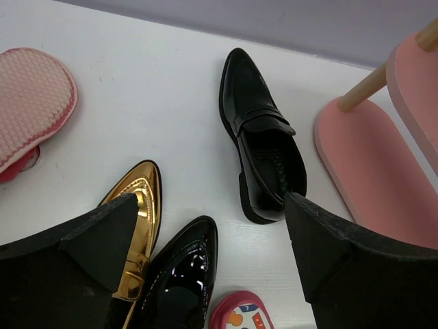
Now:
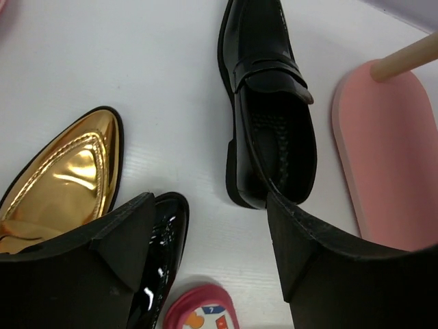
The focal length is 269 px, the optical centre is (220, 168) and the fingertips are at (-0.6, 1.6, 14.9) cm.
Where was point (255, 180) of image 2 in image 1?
[264, 196]
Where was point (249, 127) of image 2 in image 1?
[252, 159]
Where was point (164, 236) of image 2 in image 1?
[202, 250]
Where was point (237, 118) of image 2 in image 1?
[242, 154]
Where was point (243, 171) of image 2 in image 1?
[254, 192]
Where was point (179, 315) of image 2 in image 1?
[222, 316]
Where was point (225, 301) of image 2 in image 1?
[257, 300]
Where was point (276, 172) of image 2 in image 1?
[278, 191]
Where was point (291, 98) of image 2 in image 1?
[278, 133]
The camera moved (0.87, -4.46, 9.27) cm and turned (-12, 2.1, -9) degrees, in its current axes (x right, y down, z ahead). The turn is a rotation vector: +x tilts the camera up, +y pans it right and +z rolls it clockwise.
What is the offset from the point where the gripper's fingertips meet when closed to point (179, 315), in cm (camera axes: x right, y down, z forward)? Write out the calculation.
Match in image 1: (222, 316)
Lens distortion: small
Without the rotation = (222, 316) rotated by (12, -2.1, 9) degrees = (195, 248)
Disparity in y = 248 - 315 = -67 px
Pixels from centre = 248 - 168 = 80 px
Depth = (focal length × move down - pixels from centre × move ahead) / disparity = (269 × (-4.46) - 80 × 9.27) / (-67) = (-1199.74 - 741.6) / (-67) = -1941.34 / (-67) = 29.0 cm
Right of the camera ≈ -4.5 cm
Down from the camera ≈ 16.0 cm
Offset = (right, down, depth) - fingertips = (-4.5, 16.0, 29.0) - (-0.6, 1.6, 14.9) = (-3.9, 14.4, 14.1) cm
Between the fingers? no
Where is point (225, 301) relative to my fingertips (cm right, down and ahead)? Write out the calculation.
Match in image 1: (257, 300)
Lens distortion: small
Without the rotation = (257, 300) rotated by (12, -2.1, 9) degrees = (229, 239)
Disparity in y = 239 - 301 = -62 px
Pixels from centre = 239 - 168 = 71 px
Depth = (focal length × move down - pixels from centre × move ahead) / disparity = (269 × (-4.46) - 71 × 9.27) / (-62) = (-1199.74 - 658.17) / (-62) = -1857.91 / (-62) = 30.0 cm
Right of the camera = (x - centre x) × depth / focal length = (225 - 220) × 30.0 / 269 = 0.6 cm
Down from the camera = (y - centre y) × depth / focal length = (301 - 168) × 30.0 / 269 = 14.8 cm
Offset = (right, down, depth) - fingertips = (0.6, 14.8, 30.0) - (-0.6, 1.6, 14.9) = (1.2, 13.2, 15.1) cm
Between the fingers? no
